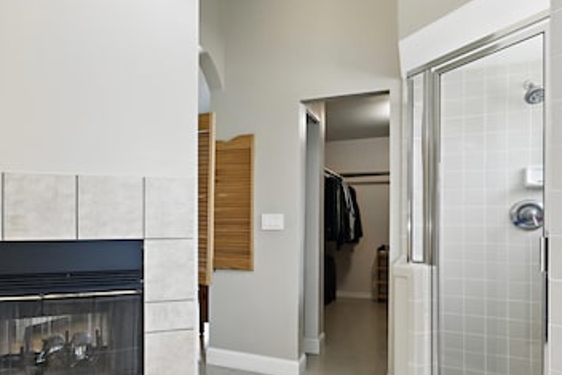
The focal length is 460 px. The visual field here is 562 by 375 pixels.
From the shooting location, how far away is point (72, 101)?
2073 millimetres

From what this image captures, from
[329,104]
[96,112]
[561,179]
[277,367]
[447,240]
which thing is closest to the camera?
[561,179]

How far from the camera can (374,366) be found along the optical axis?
3.92 metres

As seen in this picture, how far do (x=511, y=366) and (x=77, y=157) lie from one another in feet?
7.60

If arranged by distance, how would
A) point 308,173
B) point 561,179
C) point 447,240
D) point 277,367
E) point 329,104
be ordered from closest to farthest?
1. point 561,179
2. point 447,240
3. point 277,367
4. point 308,173
5. point 329,104

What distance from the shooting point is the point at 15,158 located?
1922mm

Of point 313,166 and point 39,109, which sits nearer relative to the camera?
point 39,109

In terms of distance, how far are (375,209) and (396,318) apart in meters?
5.06

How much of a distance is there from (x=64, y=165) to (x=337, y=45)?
2322 millimetres

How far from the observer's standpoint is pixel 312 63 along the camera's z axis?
3678 millimetres

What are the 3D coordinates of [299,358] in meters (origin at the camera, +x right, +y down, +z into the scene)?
(0.13, 1.35, 3.58)

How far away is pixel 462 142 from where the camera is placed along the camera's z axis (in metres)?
2.58

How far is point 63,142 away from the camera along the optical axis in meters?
2.04

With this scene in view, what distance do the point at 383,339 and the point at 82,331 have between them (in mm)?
3527

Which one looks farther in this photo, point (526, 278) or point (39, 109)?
point (526, 278)

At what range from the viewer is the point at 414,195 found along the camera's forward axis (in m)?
2.66

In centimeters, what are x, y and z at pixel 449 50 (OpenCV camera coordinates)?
(81, -67, 249)

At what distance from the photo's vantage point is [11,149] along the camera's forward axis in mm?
1917

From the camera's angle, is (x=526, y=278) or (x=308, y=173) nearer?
(x=526, y=278)

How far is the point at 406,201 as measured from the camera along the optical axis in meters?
2.74

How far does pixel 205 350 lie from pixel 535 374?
8.61 feet

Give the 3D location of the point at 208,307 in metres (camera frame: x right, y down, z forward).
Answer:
(-0.64, 1.04, 3.85)

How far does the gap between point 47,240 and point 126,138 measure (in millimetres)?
620
